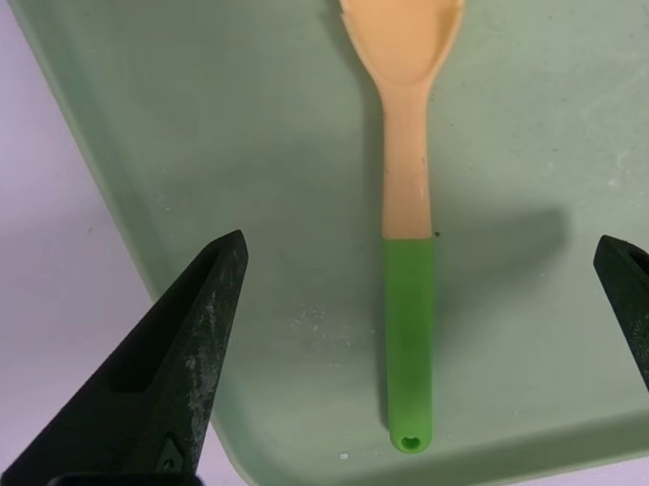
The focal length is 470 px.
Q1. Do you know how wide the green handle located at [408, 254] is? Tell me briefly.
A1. Looks like 1.4 cm.

